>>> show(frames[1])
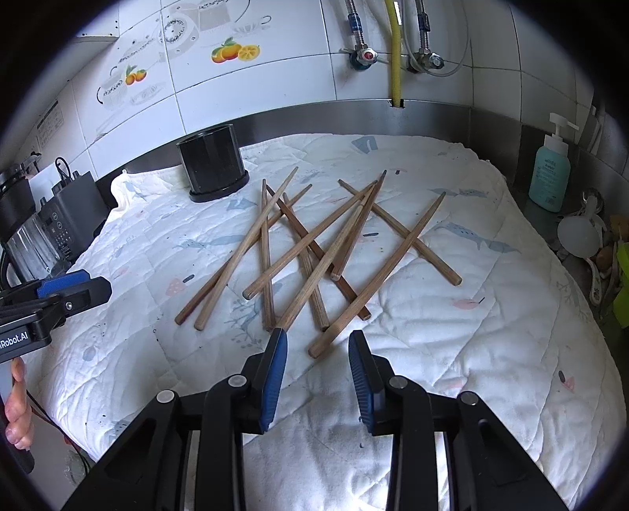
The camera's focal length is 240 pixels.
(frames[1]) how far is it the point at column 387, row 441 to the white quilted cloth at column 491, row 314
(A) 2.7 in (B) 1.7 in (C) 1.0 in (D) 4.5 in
D
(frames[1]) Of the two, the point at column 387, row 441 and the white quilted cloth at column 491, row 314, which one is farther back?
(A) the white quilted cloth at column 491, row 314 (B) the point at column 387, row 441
A
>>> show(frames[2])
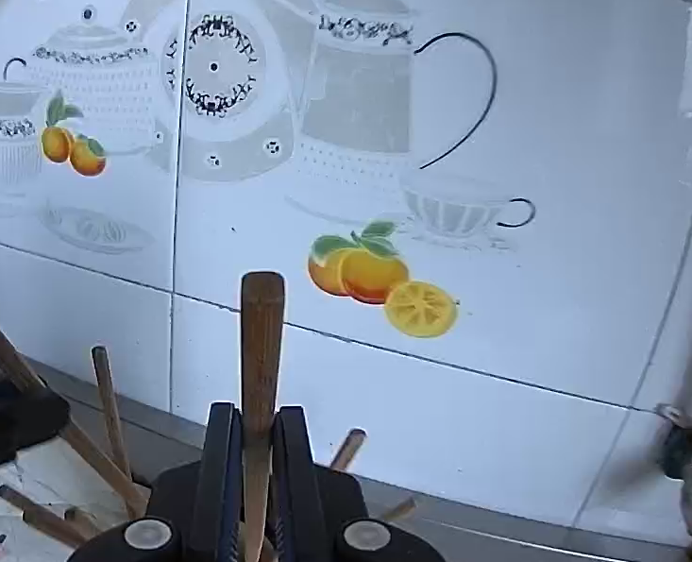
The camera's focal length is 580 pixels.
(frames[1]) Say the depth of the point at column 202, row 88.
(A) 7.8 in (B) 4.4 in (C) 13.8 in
C
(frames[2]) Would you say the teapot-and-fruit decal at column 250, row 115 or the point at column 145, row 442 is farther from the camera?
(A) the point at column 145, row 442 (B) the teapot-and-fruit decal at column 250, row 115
A
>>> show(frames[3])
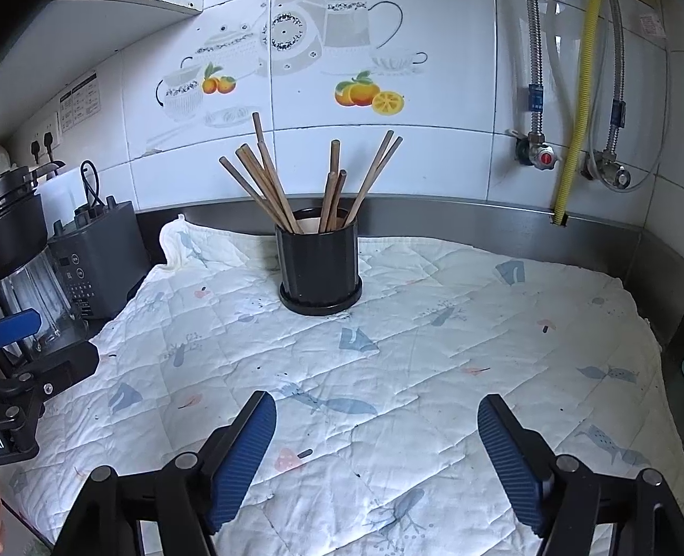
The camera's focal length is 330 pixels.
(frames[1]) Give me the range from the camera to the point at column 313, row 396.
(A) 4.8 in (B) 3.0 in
A
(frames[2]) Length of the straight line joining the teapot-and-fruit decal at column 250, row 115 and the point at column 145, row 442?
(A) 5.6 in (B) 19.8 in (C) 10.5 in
C
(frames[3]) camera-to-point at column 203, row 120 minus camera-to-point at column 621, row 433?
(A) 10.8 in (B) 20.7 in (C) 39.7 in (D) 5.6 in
A
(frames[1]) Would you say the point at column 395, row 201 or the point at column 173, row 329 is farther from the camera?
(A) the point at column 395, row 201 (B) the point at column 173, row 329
A
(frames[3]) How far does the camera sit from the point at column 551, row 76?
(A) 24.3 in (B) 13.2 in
B
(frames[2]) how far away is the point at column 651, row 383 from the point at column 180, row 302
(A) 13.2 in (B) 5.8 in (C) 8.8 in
A
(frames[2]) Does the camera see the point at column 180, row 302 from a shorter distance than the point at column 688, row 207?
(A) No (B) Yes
A
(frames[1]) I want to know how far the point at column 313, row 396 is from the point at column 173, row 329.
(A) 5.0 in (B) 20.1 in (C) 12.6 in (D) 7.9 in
A
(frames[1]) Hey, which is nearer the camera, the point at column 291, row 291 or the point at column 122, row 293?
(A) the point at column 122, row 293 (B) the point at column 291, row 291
B
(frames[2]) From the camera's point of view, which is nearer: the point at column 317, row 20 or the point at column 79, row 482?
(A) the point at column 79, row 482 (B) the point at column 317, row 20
B
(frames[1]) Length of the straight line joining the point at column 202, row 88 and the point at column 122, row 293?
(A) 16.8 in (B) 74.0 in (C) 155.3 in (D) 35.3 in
A
